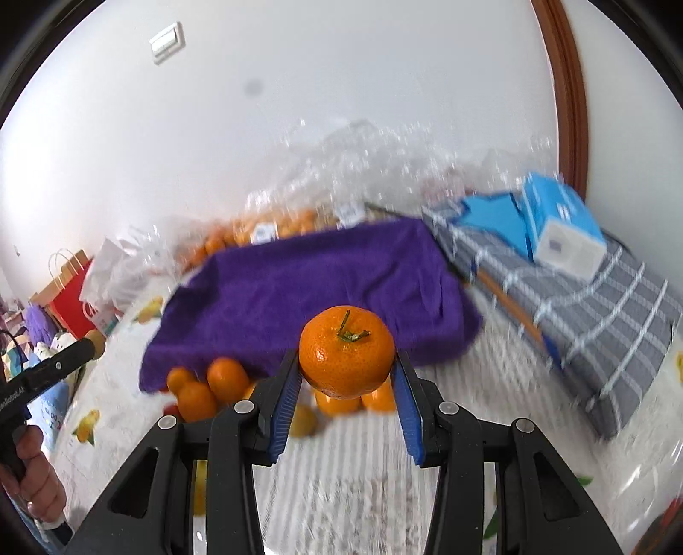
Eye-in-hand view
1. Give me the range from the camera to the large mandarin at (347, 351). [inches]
about 3.9 inches
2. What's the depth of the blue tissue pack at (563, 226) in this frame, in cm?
about 19.1 centimeters
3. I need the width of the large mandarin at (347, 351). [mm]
about 41 millimeters
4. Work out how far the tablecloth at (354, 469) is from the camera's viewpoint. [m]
about 0.151 meters
